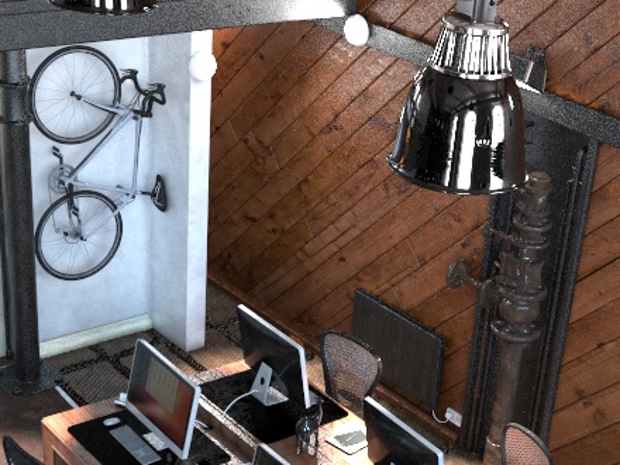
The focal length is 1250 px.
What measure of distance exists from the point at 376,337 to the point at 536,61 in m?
2.79

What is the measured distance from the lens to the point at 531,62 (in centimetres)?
784

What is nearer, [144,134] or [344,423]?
[344,423]

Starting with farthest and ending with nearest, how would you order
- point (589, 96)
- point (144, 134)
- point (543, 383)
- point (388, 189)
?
1. point (144, 134)
2. point (388, 189)
3. point (543, 383)
4. point (589, 96)

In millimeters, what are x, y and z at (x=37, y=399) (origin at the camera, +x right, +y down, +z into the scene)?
(-2041, 1267, 9659)

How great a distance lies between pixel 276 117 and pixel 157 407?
3.39 metres

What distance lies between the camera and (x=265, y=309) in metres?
11.1

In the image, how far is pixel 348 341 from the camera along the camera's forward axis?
8.65 metres

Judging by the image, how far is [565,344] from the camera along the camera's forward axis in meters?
8.31

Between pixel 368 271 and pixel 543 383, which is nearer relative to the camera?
pixel 543 383

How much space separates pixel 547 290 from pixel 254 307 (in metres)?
3.51

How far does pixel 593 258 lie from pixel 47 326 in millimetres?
4552

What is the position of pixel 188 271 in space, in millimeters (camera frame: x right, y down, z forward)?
(-963, 317, 10177)

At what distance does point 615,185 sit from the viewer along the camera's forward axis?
7708mm

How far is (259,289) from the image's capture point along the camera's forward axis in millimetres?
11144

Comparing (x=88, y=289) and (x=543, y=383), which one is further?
(x=88, y=289)

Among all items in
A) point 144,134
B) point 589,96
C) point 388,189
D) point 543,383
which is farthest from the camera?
point 144,134

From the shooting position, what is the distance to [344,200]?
32.6 feet

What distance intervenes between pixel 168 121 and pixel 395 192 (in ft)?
6.12

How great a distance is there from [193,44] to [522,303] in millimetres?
3120

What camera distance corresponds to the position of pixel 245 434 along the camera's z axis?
8.02 meters

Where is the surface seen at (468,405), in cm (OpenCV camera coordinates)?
(118, 128, 920)

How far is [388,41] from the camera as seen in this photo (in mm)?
9076
